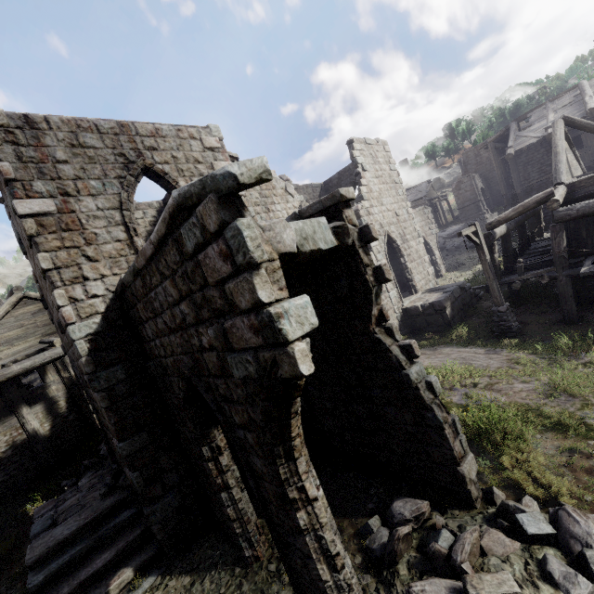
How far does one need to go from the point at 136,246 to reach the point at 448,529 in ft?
29.6

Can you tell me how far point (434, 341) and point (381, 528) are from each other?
9.04 metres

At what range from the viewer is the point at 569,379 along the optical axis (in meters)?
7.80

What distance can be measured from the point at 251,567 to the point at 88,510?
5.16 metres

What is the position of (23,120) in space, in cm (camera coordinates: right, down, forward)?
(-632, -409, 686)

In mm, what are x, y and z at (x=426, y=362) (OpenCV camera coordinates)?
(5139, 2597, 11789)

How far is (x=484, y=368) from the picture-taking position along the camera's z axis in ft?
33.2

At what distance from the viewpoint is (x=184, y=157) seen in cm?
922

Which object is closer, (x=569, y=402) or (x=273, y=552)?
(x=273, y=552)

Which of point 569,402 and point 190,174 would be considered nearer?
point 569,402

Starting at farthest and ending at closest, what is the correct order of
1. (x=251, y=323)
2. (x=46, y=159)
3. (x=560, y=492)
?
(x=46, y=159), (x=560, y=492), (x=251, y=323)

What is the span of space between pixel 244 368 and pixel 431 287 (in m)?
18.0

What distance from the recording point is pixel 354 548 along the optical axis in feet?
18.9

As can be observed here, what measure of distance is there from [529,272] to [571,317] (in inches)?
109

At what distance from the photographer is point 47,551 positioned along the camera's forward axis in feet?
23.6

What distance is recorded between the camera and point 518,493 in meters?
5.77

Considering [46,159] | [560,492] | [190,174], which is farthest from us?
[190,174]

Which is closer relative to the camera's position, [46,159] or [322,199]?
[322,199]

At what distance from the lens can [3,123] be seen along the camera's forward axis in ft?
21.6

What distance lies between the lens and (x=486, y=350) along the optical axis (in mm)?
11227

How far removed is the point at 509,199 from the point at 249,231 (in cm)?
3419

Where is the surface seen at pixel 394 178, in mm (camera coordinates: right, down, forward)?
(6192, -7483, 18781)

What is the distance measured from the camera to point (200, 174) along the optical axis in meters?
9.46
